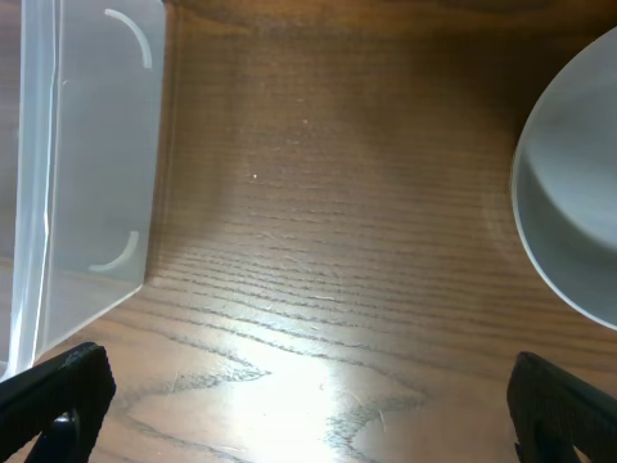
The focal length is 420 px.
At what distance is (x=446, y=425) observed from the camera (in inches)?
8.77

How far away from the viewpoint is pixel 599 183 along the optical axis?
0.191 m

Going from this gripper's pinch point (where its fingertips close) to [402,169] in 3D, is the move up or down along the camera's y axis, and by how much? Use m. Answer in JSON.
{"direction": "up", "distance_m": 0.065}

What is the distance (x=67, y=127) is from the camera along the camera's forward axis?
0.233 metres

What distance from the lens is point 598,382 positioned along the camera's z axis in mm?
206

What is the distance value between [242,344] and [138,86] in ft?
0.501

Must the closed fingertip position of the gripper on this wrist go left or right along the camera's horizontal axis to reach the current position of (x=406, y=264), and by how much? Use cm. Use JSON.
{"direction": "right", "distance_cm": 5.1}

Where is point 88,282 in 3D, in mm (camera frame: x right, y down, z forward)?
(-131, 30, 246)

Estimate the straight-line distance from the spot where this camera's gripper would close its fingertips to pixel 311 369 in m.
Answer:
0.143

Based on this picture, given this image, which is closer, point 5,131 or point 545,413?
point 545,413

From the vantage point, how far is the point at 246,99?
21.6 cm

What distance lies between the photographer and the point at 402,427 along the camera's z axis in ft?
0.746

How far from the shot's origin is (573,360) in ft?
0.677

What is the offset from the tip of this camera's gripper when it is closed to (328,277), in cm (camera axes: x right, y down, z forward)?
(1.2, -1.0, 12.7)

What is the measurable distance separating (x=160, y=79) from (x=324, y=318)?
0.511ft

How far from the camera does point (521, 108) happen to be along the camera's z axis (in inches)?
7.62

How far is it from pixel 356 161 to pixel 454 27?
0.076 metres

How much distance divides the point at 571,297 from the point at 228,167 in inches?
6.64

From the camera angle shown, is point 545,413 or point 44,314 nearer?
point 545,413

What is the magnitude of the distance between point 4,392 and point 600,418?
96 mm

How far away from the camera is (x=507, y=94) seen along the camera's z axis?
19.4 cm

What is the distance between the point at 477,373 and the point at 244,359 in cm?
12.6

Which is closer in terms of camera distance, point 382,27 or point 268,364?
point 382,27

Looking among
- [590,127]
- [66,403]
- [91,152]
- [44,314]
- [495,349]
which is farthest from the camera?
[91,152]

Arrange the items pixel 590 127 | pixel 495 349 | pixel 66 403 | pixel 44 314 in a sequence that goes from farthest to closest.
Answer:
pixel 495 349
pixel 590 127
pixel 44 314
pixel 66 403

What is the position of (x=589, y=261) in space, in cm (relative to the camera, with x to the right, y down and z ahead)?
(13.2, 1.4, 19.6)

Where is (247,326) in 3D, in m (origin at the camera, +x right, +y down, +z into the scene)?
(-0.034, 0.053, 0.235)
